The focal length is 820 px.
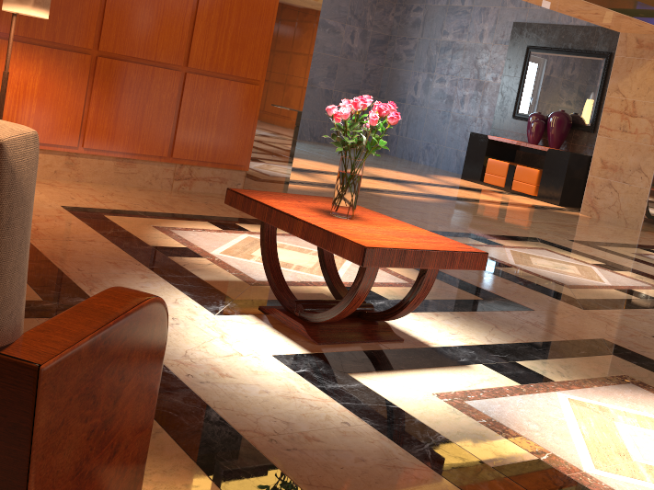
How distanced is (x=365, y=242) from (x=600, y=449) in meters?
1.18

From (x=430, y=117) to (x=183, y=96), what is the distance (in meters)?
10.1

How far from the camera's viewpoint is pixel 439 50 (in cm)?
1625

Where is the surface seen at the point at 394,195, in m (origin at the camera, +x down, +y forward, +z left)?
(-0.62, 10.05, -0.83)

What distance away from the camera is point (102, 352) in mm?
1627

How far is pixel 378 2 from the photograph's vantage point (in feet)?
56.0

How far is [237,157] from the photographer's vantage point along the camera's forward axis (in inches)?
293

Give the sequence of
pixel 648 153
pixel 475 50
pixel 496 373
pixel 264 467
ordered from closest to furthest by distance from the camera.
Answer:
pixel 264 467 < pixel 496 373 < pixel 648 153 < pixel 475 50

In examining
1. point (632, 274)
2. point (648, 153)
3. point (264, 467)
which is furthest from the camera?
point (648, 153)

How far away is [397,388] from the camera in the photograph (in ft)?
10.9

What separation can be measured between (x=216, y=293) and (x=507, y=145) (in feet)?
36.0

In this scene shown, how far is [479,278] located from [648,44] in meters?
7.17

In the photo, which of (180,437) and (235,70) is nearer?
(180,437)

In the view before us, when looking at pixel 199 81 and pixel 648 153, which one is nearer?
pixel 199 81

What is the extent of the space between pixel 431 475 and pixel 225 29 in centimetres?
527

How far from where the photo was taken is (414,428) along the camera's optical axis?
9.72ft

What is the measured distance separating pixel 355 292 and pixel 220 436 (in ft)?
3.66

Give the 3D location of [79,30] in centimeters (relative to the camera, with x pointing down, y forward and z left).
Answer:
(-169, 631, 196)

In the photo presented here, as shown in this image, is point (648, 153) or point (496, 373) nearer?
point (496, 373)

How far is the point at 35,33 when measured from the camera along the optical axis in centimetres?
613

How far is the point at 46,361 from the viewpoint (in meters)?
1.43

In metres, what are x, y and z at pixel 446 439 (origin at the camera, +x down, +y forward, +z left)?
(0.68, 2.92, -0.42)

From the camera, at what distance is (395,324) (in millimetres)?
4255
